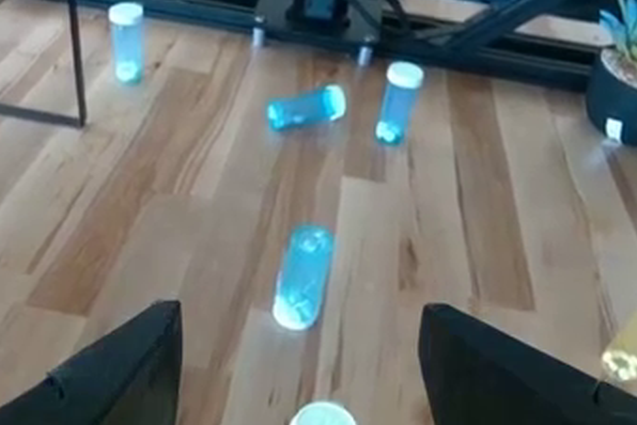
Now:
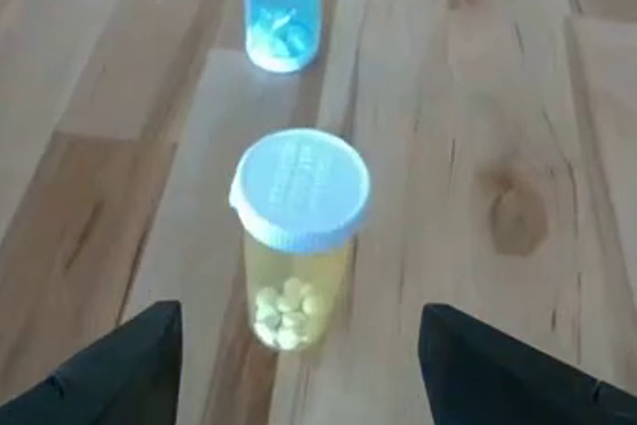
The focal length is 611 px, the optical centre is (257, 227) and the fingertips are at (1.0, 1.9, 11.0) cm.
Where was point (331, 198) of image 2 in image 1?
out of view
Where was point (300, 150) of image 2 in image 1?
[325, 416]
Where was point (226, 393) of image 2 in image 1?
out of view
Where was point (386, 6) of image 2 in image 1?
[360, 285]
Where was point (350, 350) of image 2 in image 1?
out of view
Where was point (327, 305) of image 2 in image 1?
out of view
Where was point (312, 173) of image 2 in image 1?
out of view
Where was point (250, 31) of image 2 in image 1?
[278, 301]
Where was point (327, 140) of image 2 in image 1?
[337, 409]
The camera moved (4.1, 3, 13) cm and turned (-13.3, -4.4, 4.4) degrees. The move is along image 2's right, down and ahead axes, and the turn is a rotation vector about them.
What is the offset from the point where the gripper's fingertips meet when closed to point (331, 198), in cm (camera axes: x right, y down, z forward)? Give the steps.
In image 1: out of view, so can't triangulate
Estimated depth ≈ 11.6 cm
Right of the camera = (x − centre x) × depth ÷ focal length = (331 − 257) × 11.6 ÷ 611 = 1.4 cm
Down from the camera = (y − centre y) × depth ÷ focal length = (198 − 227) × 11.6 ÷ 611 = -0.6 cm
From the fingertips = (right, down, depth) − fingertips = (1.4, -0.6, 11.6) − (1.0, 1.9, 11.0) = (0.4, -2.5, 0.6) cm
Would closing now pinch that exact spot? no
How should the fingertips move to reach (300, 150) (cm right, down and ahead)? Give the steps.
In image 1: (325, 416)
Lens distortion: small
Without the rotation = (325, 416) rotated by (13.3, 4.4, -4.4) degrees = (378, 263)
Parallax in y = 263 − 150 = 113 px
Pixels from centre = 263 − 227 = 36 px
Depth = (focal length × move down − pixels from centre × move ahead) ÷ parallax = (611 × 3 − 36 × 13) ÷ 113 = (1833 − 468) ÷ 113 = 1365 ÷ 113 = 12.1 cm
Right of the camera = (x − centre x) × depth ÷ focal length = (300 − 257) × 12.1 ÷ 611 = 0.9 cm
Down from the camera = (y − centre y) × depth ÷ focal length = (150 − 227) × 12.1 ÷ 611 = -1.5 cm
From the fingertips = (right, down, depth) − fingertips = (0.9, -1.5, 12.1) − (1.0, 1.9, 11.0) = (-0.1, -3.4, 1.1) cm
Would closing now pinch that exact spot? no
